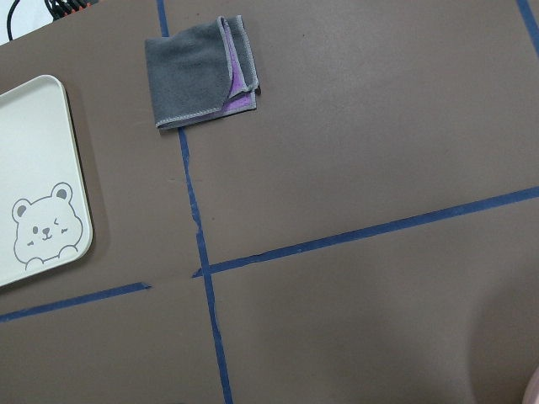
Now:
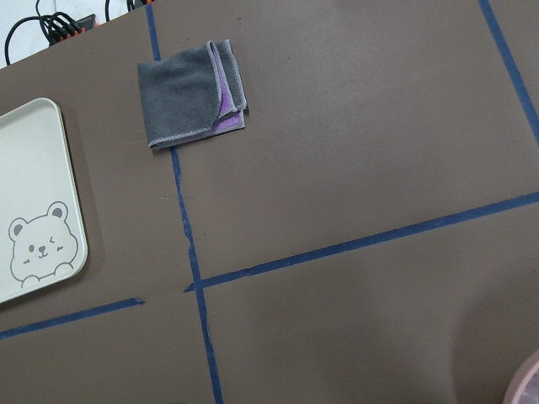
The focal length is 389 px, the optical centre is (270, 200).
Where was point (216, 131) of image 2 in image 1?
[226, 112]
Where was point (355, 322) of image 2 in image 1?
[368, 312]
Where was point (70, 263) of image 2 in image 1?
[75, 245]
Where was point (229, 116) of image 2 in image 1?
[240, 96]
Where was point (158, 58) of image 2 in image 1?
[166, 34]
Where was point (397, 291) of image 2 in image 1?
[413, 281]
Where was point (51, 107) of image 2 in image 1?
[55, 84]
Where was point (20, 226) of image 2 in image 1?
[24, 207]
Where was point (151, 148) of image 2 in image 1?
[158, 129]
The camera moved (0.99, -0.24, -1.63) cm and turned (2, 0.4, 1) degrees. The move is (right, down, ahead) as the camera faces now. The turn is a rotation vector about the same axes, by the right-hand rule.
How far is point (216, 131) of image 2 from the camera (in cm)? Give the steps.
In image 1: (226, 112)
Lens distortion: small
Without the rotation = (226, 112) rotated by (-2, -0.4, -1) degrees = (222, 127)
Shift in x = 222 - 216 = 6 px, too small to triangulate
Depth by eye ≈ 48.9 cm
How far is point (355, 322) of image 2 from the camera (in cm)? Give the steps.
In image 1: (368, 312)
Lens distortion: small
Without the rotation = (368, 312) rotated by (-2, -0.4, -1) degrees = (368, 325)
Shift in x = 368 - 355 = 13 px
Pixels from centre = 368 - 270 = 98 px
Depth = (focal length × move right - pixels from centre × move ahead) / shift = (389 × 0.99 - 98 × (-1.63)) / 13 = (385.11 - (-159.74)) / 13 = 544.85 / 13 = 41.9 cm
